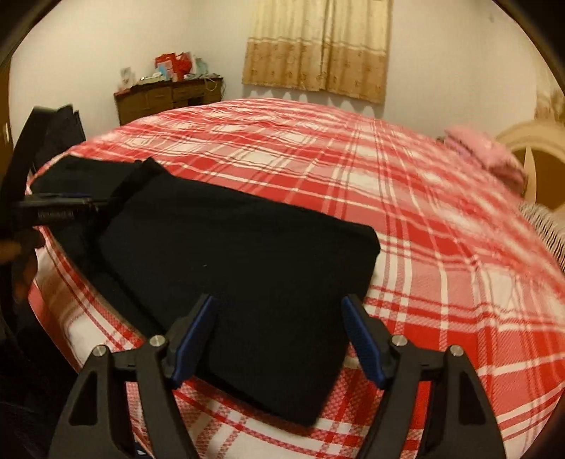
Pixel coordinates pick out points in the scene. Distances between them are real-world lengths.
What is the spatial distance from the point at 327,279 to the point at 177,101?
2338mm

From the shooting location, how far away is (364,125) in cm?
74.7

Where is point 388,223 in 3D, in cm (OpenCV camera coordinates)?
(11.9, -1.9, 20.5)

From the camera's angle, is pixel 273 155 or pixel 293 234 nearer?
pixel 293 234

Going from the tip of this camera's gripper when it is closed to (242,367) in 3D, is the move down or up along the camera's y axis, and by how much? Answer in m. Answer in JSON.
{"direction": "down", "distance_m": 0.026}

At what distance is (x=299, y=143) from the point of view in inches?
15.85

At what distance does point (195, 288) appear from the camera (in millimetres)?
128

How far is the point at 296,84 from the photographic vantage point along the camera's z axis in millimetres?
1820

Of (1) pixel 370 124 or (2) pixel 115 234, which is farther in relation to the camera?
(1) pixel 370 124

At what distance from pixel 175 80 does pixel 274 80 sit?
1.061 meters

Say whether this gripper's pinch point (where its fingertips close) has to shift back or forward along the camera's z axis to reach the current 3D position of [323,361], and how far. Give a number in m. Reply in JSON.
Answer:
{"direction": "back", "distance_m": 0.030}

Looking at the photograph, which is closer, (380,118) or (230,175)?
(230,175)

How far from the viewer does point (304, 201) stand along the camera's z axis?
223 mm

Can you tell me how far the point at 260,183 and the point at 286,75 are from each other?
7.471ft

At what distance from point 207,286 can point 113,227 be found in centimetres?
12.9

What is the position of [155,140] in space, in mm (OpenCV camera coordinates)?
(-277, -232, 402)

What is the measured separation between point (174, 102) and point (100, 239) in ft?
7.228

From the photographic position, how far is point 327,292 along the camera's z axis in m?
0.124

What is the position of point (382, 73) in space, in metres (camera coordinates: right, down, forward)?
(1.029, -1.607, 1.419)

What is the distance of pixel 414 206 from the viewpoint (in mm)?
246

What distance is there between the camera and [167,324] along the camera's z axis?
11.2 cm

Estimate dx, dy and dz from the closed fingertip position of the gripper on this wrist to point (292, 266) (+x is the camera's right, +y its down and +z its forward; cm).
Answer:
(1.0, -2.1, 0.8)

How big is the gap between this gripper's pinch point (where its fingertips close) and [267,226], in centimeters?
5.7

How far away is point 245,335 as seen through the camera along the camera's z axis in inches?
4.18

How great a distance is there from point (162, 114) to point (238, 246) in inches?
28.90

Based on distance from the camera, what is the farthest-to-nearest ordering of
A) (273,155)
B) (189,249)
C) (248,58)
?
(248,58) > (273,155) > (189,249)

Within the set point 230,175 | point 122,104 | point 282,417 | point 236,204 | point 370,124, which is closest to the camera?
point 282,417
